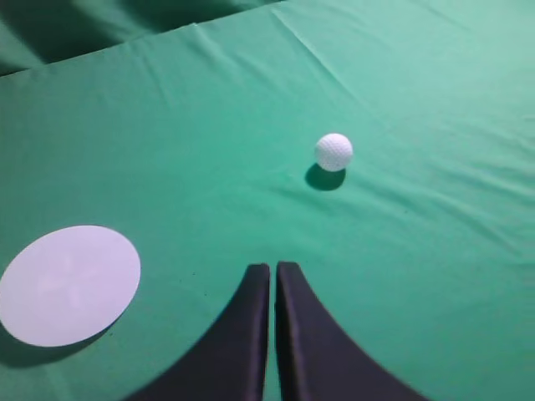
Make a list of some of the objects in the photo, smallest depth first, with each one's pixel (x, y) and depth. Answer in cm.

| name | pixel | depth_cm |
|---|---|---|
| white plate | [69, 284] | 36.9 |
| white ball | [333, 151] | 42.0 |

